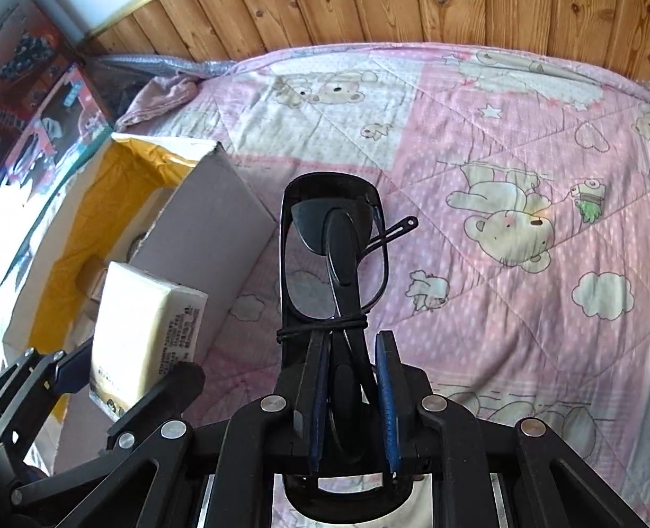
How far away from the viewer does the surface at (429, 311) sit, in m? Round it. 0.25 metres
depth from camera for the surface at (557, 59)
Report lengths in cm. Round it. 30 centimetres
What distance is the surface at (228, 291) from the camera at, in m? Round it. 0.29 metres
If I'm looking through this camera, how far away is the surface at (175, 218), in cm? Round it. 21 centimetres
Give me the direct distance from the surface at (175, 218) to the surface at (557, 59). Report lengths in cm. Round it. 50 centimetres
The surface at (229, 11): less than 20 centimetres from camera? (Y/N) N
